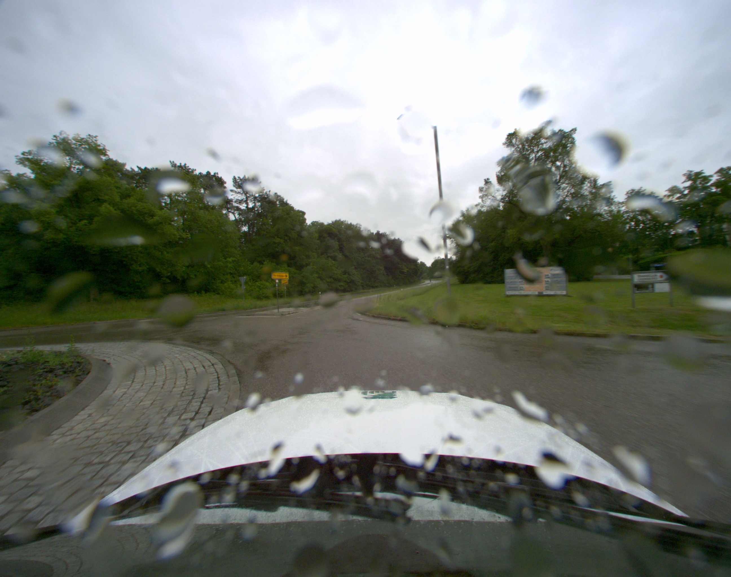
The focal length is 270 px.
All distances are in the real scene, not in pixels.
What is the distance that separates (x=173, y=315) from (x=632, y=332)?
24352mm

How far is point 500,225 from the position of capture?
47646 millimetres

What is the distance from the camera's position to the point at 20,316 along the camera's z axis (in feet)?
55.4

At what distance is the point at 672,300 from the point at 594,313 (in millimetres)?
5186

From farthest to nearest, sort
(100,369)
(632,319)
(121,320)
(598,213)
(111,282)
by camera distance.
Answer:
(598,213) → (111,282) → (121,320) → (632,319) → (100,369)

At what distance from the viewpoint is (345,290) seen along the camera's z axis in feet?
186

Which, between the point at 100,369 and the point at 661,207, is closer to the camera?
the point at 100,369

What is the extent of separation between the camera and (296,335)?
9467 millimetres

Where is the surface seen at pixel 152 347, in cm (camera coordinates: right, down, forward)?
(-668, 182, 838)

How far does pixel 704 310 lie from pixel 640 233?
56925 millimetres

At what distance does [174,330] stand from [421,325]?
11.3m

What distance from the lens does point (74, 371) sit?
527 cm

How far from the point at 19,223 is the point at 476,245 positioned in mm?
53875

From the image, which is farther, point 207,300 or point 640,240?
point 640,240

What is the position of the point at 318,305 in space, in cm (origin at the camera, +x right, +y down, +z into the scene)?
(-452, 162, 2354)

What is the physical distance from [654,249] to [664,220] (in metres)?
5.27

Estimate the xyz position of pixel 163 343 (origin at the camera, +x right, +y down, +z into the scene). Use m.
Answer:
(-6.75, 1.84, 8.92)

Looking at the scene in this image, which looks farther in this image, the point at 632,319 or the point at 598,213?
the point at 598,213

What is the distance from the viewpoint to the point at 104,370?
217 inches

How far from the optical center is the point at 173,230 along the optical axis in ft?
73.5

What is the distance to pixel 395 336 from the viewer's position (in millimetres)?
8487

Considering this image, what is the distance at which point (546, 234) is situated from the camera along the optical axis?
3711cm

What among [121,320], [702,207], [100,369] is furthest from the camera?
[702,207]
